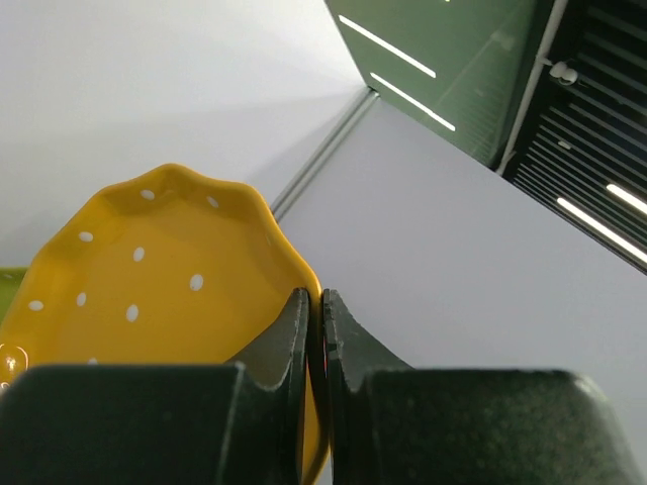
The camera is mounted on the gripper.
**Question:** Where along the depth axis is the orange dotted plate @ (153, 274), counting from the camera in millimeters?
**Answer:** Maybe 193mm.

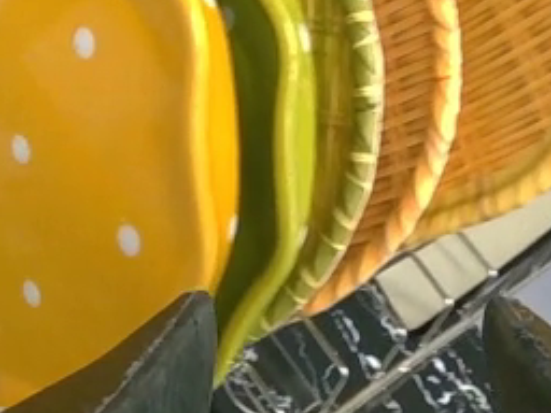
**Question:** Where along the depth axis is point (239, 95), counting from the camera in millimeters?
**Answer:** Maybe 203mm.

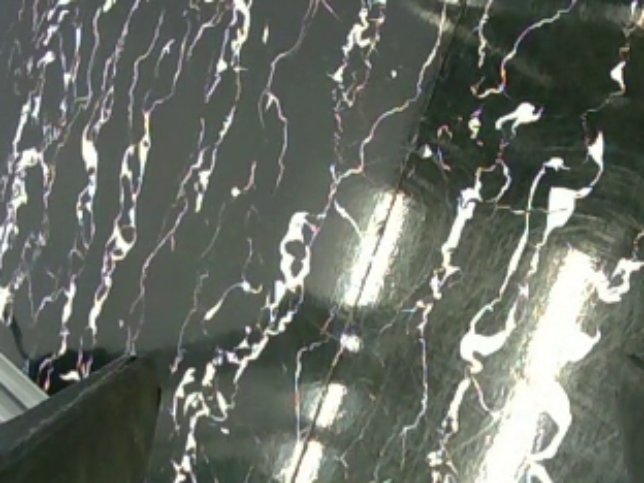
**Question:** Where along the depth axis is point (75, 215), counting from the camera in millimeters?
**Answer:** Maybe 603mm.

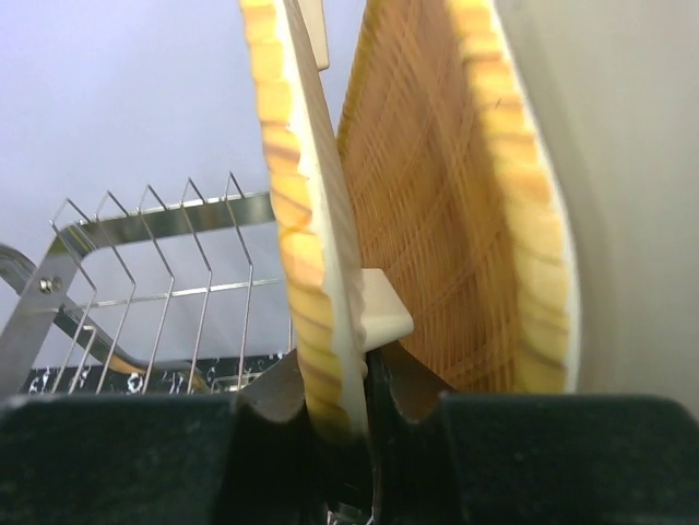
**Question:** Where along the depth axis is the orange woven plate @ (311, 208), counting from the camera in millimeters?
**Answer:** Maybe 69mm.

